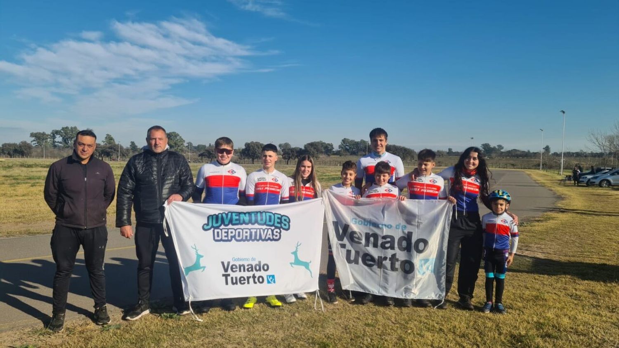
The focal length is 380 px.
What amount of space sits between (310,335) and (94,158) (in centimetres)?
329

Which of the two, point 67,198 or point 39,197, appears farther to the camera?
point 39,197

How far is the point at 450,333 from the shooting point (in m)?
4.19

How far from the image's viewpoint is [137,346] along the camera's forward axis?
3.88m

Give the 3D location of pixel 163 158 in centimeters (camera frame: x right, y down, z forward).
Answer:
(-184, -19, 479)

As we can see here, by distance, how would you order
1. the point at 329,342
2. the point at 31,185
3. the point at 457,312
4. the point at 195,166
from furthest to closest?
the point at 195,166 → the point at 31,185 → the point at 457,312 → the point at 329,342

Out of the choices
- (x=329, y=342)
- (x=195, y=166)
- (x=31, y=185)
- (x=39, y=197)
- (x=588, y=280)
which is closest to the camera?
(x=329, y=342)

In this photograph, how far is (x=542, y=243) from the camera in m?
8.94

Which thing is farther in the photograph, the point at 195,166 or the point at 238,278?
the point at 195,166

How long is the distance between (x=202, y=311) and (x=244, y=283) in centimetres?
61

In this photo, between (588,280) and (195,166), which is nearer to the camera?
(588,280)

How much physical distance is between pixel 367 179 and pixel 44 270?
18.7 ft

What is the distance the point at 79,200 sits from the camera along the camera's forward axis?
4.31 m

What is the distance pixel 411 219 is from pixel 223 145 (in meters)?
2.72

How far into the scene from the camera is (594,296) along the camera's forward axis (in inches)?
210

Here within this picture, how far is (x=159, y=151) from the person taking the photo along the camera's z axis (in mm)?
4777

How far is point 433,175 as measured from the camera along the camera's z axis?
5.36 meters

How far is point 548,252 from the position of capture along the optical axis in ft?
26.1

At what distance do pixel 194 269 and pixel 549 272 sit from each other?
5824 mm

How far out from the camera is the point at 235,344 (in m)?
4.01

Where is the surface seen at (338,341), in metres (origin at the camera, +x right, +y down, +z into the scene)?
(0.31, 1.78, 4.06)

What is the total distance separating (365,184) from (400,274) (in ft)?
4.38

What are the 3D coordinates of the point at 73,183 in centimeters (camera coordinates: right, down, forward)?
(-266, 11, 429)
